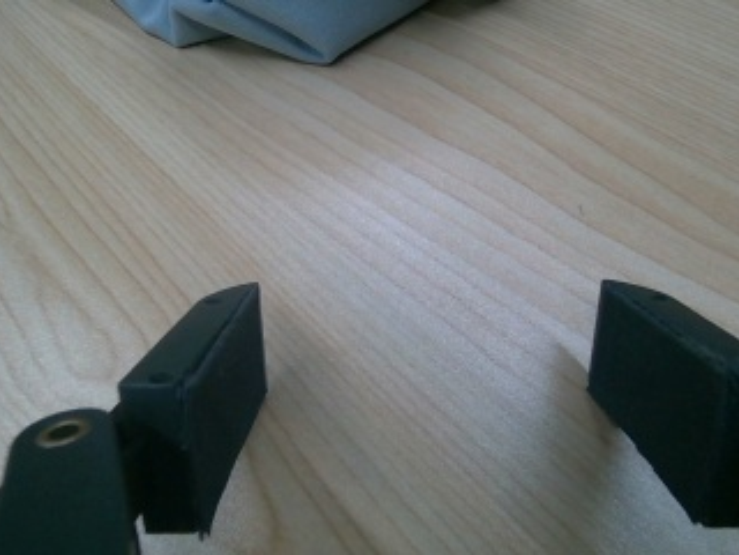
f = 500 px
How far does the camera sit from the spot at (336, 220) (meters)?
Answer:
Around 0.122 m
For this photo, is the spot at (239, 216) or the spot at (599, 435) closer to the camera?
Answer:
The spot at (599, 435)
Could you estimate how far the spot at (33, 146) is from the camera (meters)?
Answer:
Around 0.138 m
